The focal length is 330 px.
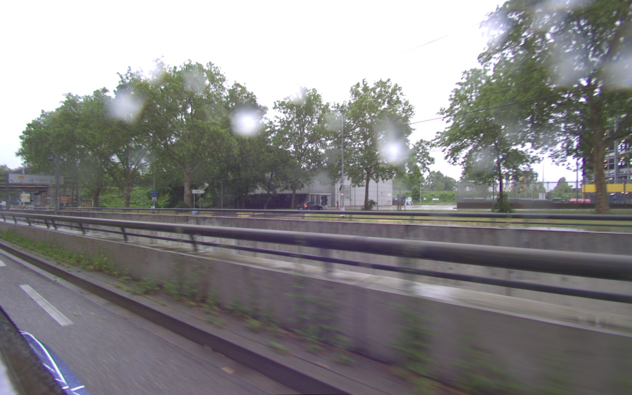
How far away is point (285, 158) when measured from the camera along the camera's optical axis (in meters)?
58.9

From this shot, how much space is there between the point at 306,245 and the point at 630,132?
2735cm

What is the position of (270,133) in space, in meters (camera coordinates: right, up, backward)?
(-6.48, 9.73, -52.30)

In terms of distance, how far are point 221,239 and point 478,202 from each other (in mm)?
40349

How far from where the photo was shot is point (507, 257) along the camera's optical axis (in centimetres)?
885

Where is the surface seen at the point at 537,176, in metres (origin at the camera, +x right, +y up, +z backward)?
(22.11, 1.84, -32.06)

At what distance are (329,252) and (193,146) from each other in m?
31.5

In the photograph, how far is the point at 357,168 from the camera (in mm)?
40559

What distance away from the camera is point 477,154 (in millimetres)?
31045

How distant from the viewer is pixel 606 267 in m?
7.56

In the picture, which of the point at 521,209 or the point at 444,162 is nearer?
the point at 444,162

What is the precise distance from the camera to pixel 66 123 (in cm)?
5244

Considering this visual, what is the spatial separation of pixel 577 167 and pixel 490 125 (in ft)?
33.4

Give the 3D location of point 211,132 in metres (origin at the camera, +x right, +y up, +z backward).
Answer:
(-10.79, 6.73, -35.65)

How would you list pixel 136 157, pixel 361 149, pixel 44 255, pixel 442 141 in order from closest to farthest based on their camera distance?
pixel 44 255
pixel 442 141
pixel 361 149
pixel 136 157

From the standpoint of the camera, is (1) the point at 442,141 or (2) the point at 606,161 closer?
(2) the point at 606,161

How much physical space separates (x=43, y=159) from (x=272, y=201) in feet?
141

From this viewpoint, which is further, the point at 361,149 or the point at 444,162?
the point at 361,149

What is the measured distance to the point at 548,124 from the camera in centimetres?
2341

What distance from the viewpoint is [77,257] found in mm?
7412

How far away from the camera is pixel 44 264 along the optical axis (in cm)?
755

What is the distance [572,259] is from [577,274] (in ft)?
1.17

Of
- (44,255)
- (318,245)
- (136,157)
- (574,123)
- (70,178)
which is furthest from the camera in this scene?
(70,178)
